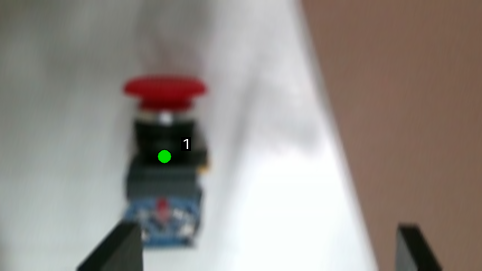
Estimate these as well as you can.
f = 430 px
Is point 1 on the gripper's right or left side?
left
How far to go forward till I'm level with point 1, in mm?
59
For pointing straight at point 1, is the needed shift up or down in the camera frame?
up
